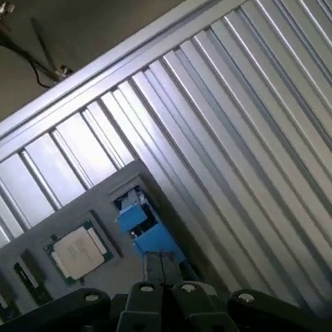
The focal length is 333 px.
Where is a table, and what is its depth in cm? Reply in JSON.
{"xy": [269, 95], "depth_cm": 35.3}
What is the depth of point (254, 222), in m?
0.346
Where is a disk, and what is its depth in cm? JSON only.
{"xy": [137, 217], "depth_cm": 18.6}
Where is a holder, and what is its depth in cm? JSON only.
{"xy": [103, 190], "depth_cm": 34.3}
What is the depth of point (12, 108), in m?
1.203
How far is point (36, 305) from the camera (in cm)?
33.3
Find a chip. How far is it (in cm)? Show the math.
Pixel: (78, 252)
Opposite edges: (58, 266), (99, 239)
Apparent span = √((99 - 58)² + (266 - 239)²) = 49 px
Real span ≈ 4.8 cm
Depth = focal length × real span / apparent span = 333 × 4.8 / 49 = 32.6 cm
